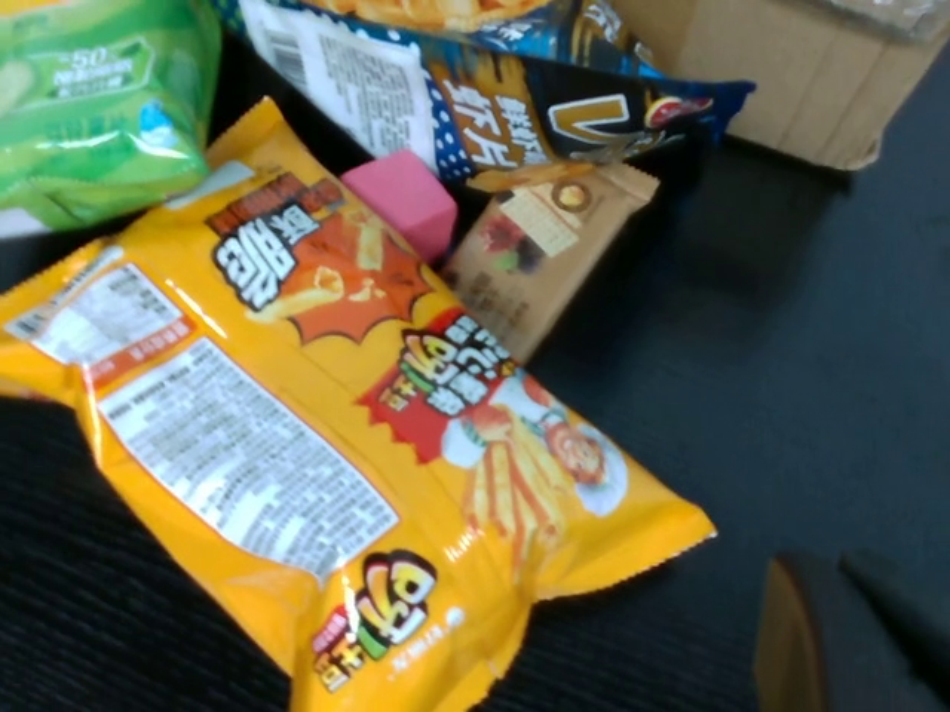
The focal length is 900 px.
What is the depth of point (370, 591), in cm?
26.5
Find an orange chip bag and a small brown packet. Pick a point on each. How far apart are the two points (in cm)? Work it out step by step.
Orange chip bag: at (331, 445), depth ~ 29.0 cm
Small brown packet: at (539, 238), depth ~ 39.4 cm
Gap in the image plane ~ 11.2 cm
Depth gap = 39.4 - 29.0 = 10.4 cm
Total distance = sqrt(gap in the image plane**2 + depth gap**2) = sqrt(11.2**2 + 10.4**2) = 15.3 cm
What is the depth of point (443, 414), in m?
0.298
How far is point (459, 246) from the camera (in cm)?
39.2
